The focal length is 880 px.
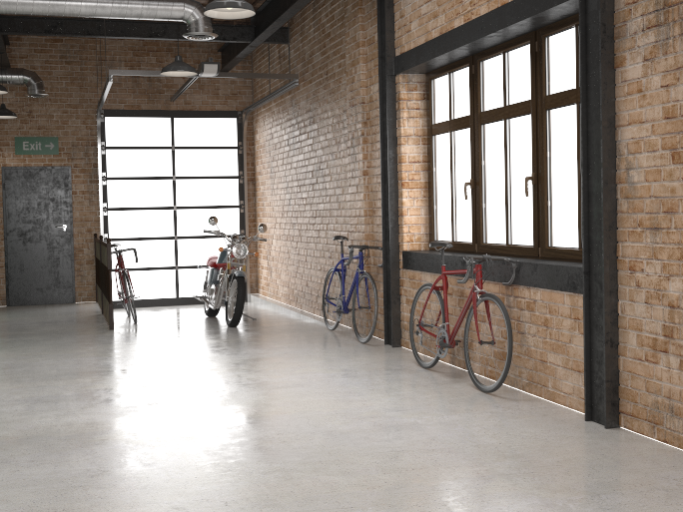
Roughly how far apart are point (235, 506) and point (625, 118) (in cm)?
300

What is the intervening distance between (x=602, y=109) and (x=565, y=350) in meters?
1.58

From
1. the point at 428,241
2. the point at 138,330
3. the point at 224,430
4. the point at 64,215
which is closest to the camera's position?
the point at 224,430

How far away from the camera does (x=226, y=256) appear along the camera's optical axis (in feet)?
35.8

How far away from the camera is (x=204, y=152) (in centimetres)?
1408

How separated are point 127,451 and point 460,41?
159 inches

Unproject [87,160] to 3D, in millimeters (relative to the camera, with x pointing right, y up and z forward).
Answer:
(-3908, 1475, 13526)

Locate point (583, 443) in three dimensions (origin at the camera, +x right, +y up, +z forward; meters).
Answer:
(1.31, -1.02, 4.84)

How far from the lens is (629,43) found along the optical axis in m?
4.93

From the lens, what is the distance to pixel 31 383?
6.94m

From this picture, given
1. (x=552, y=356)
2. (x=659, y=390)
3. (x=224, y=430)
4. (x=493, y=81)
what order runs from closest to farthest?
(x=659, y=390) < (x=224, y=430) < (x=552, y=356) < (x=493, y=81)

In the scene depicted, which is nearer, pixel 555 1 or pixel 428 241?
pixel 555 1

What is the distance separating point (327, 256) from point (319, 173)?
1037mm

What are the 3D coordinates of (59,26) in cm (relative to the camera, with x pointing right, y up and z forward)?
(-353, 287, 1097)

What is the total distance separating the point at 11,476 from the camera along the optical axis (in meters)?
4.44

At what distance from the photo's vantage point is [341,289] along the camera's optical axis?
30.8 feet

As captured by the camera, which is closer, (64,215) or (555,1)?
(555,1)

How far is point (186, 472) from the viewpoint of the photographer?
4.45m

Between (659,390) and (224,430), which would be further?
(224,430)

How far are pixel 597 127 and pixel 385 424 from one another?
85.0 inches

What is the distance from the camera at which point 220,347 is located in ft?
28.2

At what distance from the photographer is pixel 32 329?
33.9 ft

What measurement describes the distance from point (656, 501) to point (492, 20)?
3773mm
